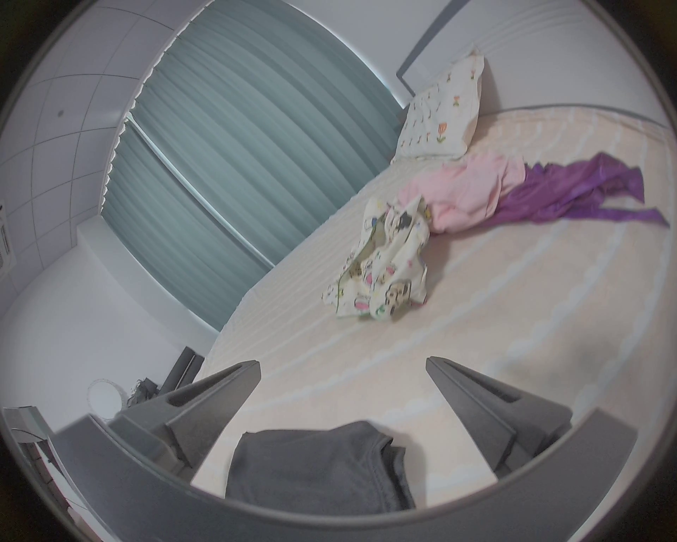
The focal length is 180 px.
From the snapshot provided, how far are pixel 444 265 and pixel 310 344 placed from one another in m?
0.287

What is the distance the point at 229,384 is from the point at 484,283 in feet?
0.851

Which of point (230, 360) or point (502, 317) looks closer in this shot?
point (502, 317)

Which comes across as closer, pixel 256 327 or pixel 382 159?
pixel 256 327

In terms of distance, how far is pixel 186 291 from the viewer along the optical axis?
1951 mm

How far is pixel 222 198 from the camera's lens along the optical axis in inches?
55.94

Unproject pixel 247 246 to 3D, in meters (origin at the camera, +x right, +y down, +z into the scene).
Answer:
(-0.884, -0.249, 1.674)

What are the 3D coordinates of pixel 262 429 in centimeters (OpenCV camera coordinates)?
(-14.0, 29.1, 25.9)

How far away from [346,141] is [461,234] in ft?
4.442

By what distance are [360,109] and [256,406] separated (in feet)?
5.724

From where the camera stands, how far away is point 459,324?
0.181 m

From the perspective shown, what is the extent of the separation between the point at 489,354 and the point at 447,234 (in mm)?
221

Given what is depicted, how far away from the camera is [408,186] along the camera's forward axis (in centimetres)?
33.6

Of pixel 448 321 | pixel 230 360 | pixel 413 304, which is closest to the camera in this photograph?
pixel 448 321

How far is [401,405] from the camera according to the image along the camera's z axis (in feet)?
0.534

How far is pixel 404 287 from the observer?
8.67 inches

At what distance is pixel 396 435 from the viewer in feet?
0.463

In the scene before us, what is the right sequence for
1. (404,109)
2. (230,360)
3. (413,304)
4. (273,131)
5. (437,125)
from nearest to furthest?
(413,304) → (437,125) → (230,360) → (404,109) → (273,131)

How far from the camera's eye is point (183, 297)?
1.999 metres

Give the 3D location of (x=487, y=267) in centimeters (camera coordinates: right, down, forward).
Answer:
(19.4, -0.6, 19.6)

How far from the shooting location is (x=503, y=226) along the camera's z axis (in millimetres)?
210

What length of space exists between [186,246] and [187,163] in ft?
2.893

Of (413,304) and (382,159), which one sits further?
(382,159)
